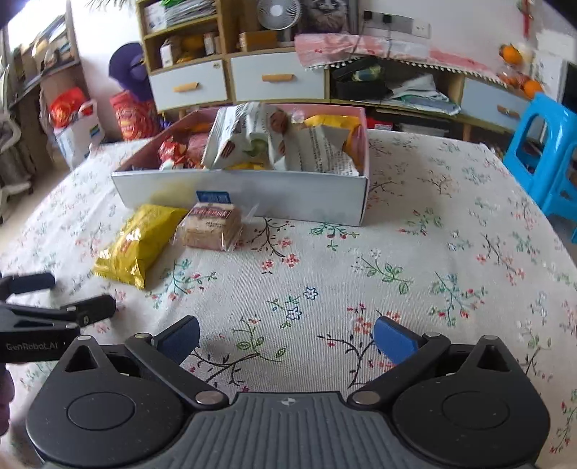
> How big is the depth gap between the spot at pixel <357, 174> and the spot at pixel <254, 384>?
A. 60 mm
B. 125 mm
A
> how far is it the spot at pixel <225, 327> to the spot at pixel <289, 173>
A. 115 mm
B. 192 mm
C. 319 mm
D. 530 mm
A
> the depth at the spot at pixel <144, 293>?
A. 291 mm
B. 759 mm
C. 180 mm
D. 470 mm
C
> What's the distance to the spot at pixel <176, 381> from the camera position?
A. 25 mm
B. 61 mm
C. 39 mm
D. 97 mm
B
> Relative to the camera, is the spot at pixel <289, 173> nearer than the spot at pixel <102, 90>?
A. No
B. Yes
B
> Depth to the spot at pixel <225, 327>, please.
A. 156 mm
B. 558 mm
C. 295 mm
A
